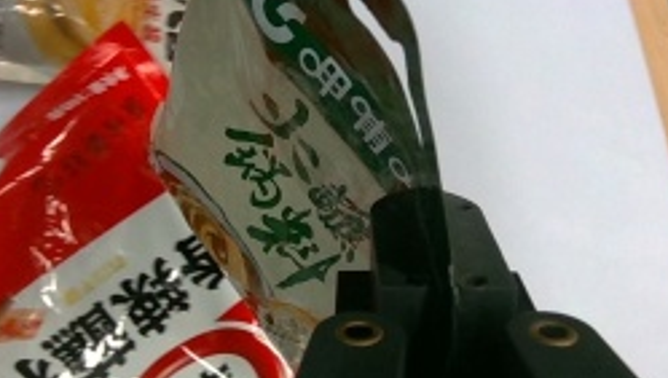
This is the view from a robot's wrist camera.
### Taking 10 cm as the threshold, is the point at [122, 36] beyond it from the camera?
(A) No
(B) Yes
(B)

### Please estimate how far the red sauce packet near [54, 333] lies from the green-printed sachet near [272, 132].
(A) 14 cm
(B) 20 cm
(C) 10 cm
(A)

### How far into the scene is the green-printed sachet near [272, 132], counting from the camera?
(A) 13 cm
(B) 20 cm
(A)

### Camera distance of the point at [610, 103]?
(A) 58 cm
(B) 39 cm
(B)

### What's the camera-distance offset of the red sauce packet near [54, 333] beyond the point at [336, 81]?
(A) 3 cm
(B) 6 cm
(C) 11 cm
(C)

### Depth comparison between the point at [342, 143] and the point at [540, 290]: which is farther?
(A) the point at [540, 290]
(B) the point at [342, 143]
(A)

